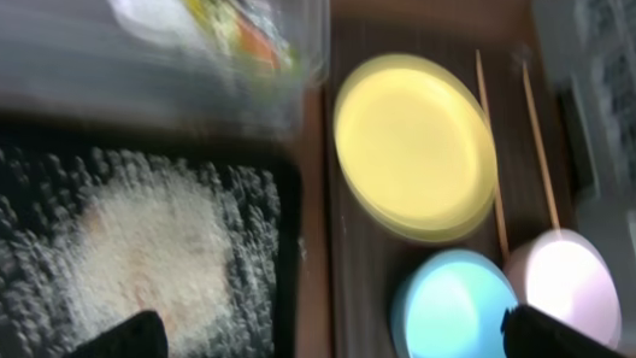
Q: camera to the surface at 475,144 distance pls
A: 42.3 centimetres
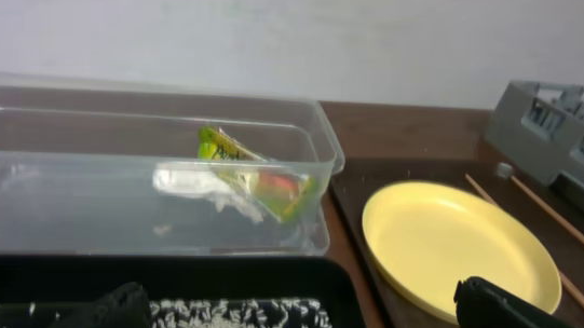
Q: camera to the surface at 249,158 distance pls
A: 33.5 centimetres
